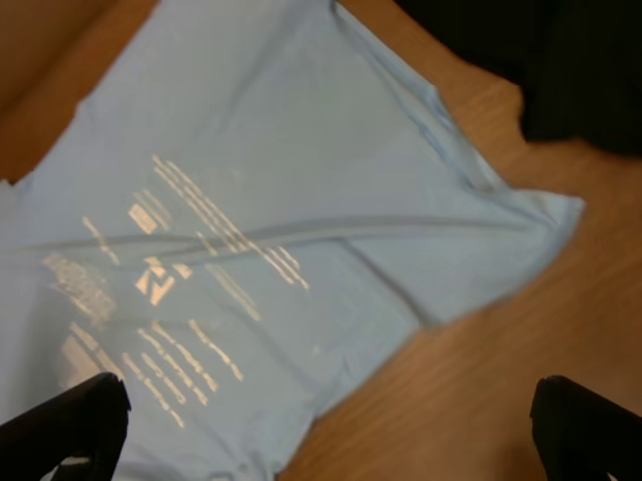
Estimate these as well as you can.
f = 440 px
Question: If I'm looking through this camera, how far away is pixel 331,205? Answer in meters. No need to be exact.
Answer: 0.43

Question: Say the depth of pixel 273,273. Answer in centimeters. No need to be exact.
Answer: 45

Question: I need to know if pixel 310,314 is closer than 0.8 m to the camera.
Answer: yes

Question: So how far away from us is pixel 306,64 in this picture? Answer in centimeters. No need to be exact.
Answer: 45

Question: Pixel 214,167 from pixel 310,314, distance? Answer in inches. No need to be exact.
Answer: 8

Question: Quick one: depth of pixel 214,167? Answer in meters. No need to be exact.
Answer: 0.48

